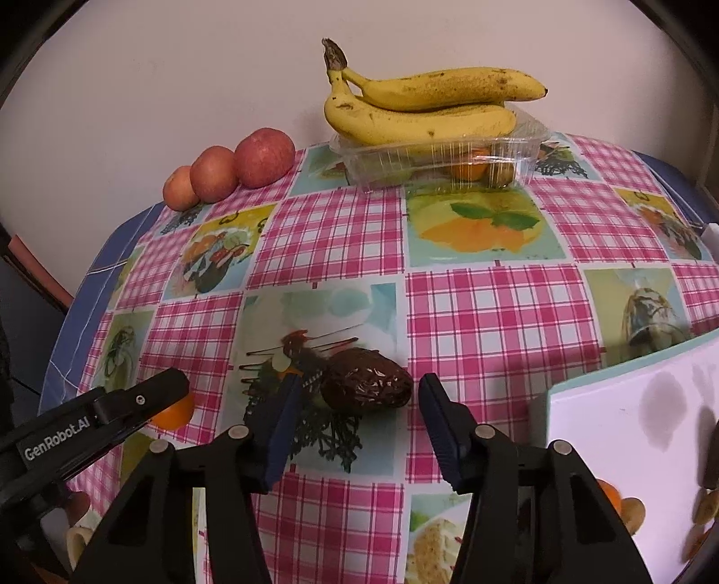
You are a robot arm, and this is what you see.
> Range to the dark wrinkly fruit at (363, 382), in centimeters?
12.2 centimeters.
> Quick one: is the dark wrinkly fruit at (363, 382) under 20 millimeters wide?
Nope.
